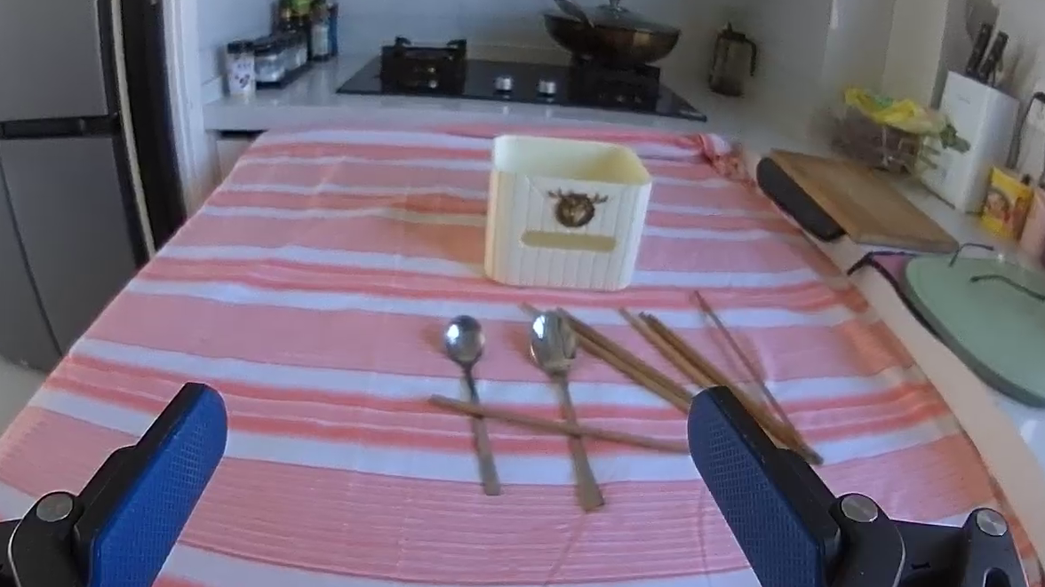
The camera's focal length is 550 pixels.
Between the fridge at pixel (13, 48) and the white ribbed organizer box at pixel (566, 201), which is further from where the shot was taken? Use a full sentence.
Of the two, the white ribbed organizer box at pixel (566, 201) and the fridge at pixel (13, 48), the farther is the fridge.
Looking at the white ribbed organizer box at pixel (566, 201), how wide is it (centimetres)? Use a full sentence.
For the white ribbed organizer box at pixel (566, 201), the width is 15.7 cm.
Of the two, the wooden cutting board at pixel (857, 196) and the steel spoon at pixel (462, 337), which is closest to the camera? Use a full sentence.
Of the wooden cutting board at pixel (857, 196) and the steel spoon at pixel (462, 337), nearest the camera position is the steel spoon.
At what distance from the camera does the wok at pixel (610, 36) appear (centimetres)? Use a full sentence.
Looking through the camera, the wok at pixel (610, 36) is about 104.3 cm away.
